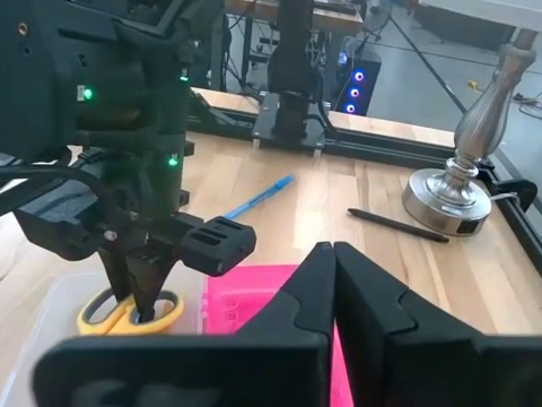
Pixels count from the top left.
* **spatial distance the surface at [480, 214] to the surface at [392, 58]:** 4323 mm
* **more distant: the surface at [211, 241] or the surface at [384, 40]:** the surface at [384, 40]
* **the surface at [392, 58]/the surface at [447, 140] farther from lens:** the surface at [392, 58]
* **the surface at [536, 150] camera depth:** 2980 mm
